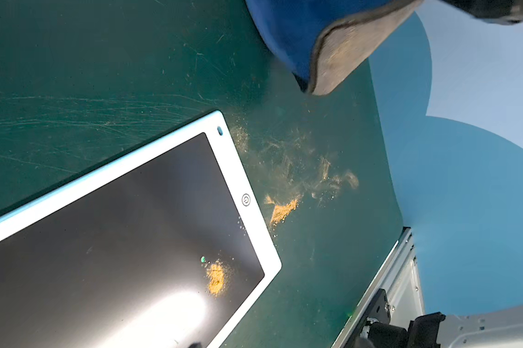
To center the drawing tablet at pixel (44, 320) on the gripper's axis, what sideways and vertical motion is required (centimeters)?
The sideways and vertical offset from the gripper's axis to the drawing tablet at pixel (44, 320) is 15.0 centimeters to the left and 8.3 centimeters down.
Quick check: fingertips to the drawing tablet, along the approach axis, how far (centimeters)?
Along the gripper's pointing direction, the drawing tablet lies ahead of the fingertips by 7.1 centimeters.
